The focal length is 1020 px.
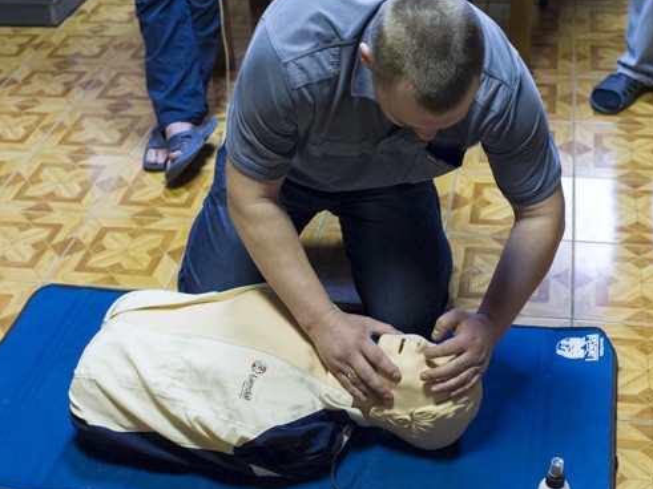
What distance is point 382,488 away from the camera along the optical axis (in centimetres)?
153

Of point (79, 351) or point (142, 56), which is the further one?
point (142, 56)

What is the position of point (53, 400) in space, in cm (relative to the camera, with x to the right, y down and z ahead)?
(-46, 26, 172)

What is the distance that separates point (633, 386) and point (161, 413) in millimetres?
788

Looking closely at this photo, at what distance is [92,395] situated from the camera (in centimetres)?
154

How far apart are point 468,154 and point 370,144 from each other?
37.7 inches

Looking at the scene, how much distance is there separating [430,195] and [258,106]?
46 centimetres

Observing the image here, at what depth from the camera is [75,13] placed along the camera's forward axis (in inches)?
125

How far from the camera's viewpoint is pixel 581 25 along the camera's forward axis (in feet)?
9.69

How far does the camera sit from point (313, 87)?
4.44 feet

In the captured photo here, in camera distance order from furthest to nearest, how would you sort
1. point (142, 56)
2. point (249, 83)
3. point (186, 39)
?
1. point (142, 56)
2. point (186, 39)
3. point (249, 83)

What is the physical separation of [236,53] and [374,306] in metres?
1.38

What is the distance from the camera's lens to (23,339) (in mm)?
1858

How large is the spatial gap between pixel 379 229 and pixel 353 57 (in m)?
0.43

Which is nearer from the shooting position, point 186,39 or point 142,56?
point 186,39

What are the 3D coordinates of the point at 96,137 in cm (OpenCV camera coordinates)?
(-57, -26, 252)

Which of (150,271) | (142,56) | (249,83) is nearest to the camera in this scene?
(249,83)

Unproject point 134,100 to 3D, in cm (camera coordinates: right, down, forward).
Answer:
(-50, -38, 269)

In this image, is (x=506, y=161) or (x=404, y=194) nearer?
(x=506, y=161)

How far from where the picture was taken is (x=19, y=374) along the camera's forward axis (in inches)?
70.2

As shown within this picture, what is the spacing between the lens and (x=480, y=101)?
1.34 m

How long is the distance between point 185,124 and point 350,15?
1134 millimetres

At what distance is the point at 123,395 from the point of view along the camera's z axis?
4.97 feet
